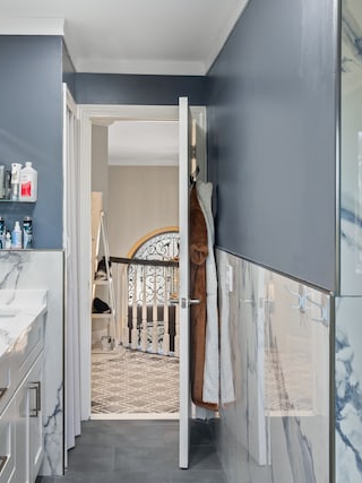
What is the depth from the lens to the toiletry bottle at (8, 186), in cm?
301.4
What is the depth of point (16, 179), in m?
2.982
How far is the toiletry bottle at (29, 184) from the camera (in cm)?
295.7
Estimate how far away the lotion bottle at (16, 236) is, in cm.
302.3
